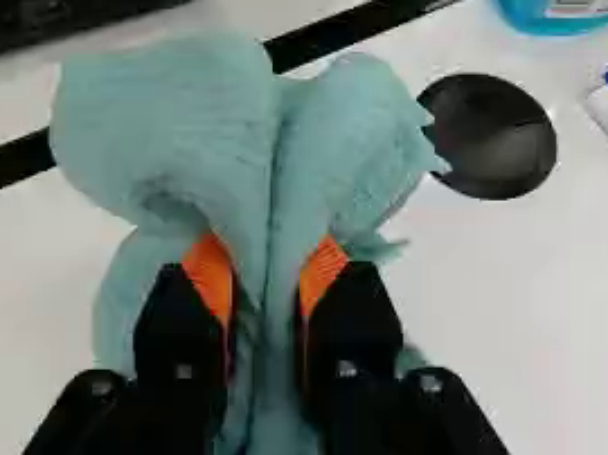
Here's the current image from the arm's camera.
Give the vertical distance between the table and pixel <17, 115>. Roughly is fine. About 0cm
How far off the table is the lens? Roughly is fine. About 29cm
